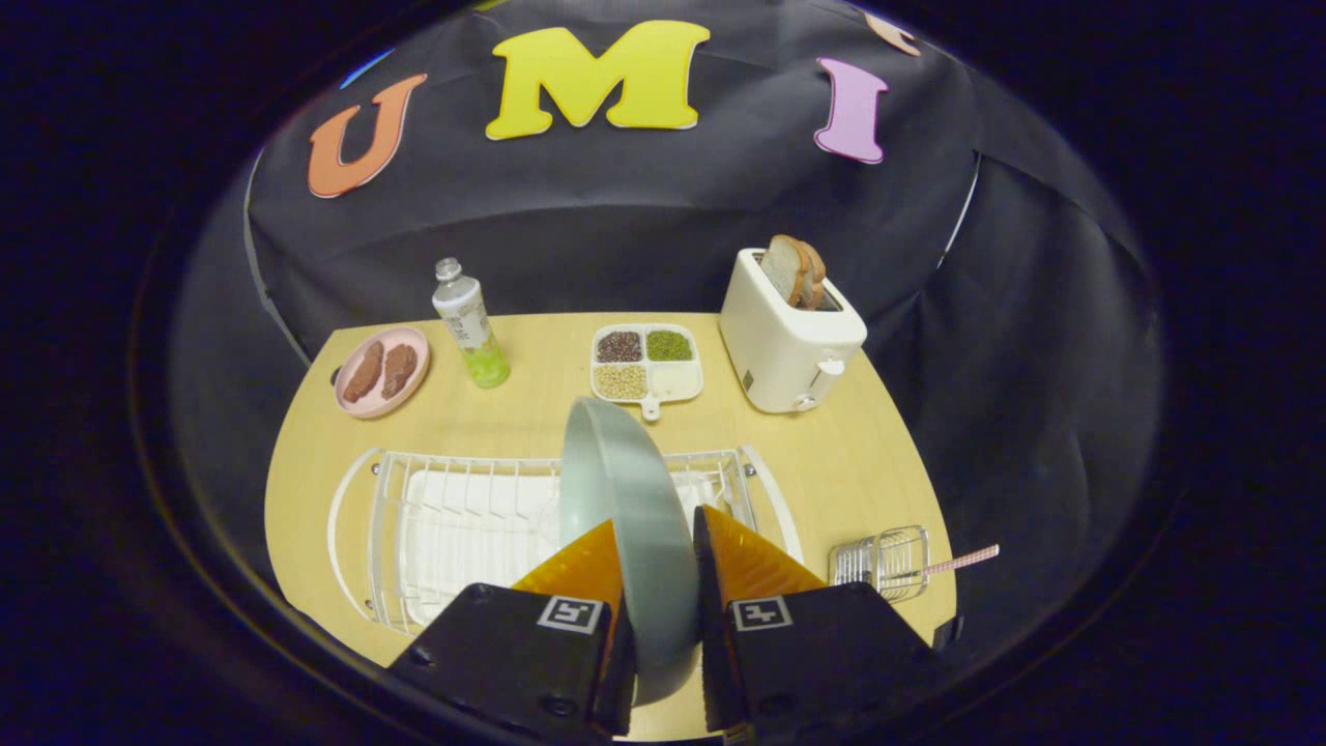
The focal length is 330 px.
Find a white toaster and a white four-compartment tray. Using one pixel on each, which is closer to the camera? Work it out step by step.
White toaster: at (790, 337), depth ≈ 37.0 cm
White four-compartment tray: at (647, 363), depth ≈ 51.3 cm
Compare the depths: 37.0 < 51.3
Closer to the camera: white toaster
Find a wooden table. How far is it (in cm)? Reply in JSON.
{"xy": [498, 420], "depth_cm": 42.2}
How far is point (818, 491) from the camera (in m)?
0.391
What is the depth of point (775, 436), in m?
0.450
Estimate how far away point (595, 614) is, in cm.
6.0
